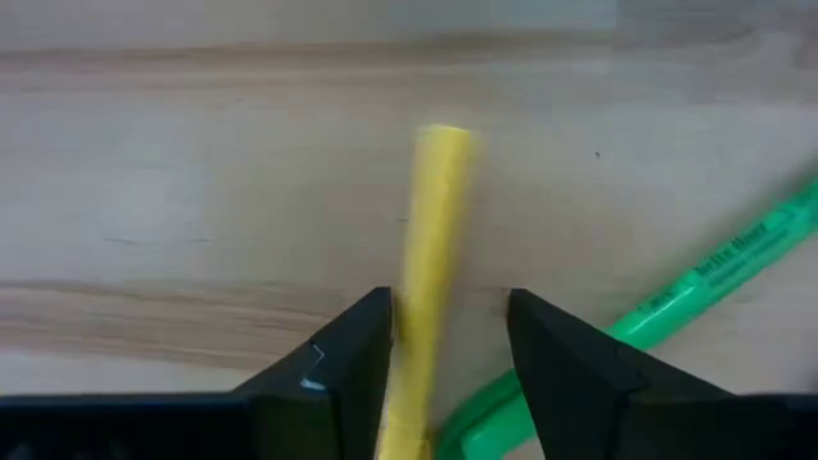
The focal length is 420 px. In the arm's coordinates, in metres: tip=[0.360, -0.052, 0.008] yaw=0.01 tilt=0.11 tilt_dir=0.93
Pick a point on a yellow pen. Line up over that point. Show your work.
Yellow pen: pixel (428, 243)
Where the gripper would land: (450, 305)
Offset right in the image ≈ -0.006 m
Offset up in the image ≈ 0.019 m
Image right, in the arm's axes = (cos(yaw), sin(yaw)) = (cos(0.01), sin(0.01)) = (1.000, 0.010)
Image up, in the arm's axes = (-sin(yaw), cos(yaw)) = (-0.010, 1.000)
Move = offset right × image right + offset up × image up = -0.006 × (1.000, 0.010) + 0.019 × (-0.010, 1.000) = (-0.006, 0.019) m
Target = tip + move = (0.360, -0.052) + (-0.006, 0.019) = (0.354, -0.033) m
Length of the move = √((-0.006)² + 0.019²) = 0.01992 m
Lined up to begin with (within 0.02 m)? 0.01992 < 0.02, so yes
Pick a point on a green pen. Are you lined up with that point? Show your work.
Green pen: pixel (665, 313)
Where the gripper would land: (450, 305)
Offset right in the image ≈ 0.052 m
Offset up in the image ≈ 0.001 m
Image right, in the arm's axes = (cos(yaw), sin(yaw)) = (cos(0.01), sin(0.01)) = (1.000, 0.010)
Image up, in the arm's axes = (-sin(yaw), cos(yaw)) = (-0.010, 1.000)
Move = offset right × image right + offset up × image up = 0.052 × (1.000, 0.010) + 0.001 × (-0.010, 1.000) = (0.052, 0.002) m
Target = tip + move = (0.360, -0.052) + (0.052, 0.002) = (0.412, -0.050) m
Length of the move = √(0.052² + 0.002²) = 0.052 m
Lined up (within 0.02 m)? 0.052 ≥ 0.02, so no
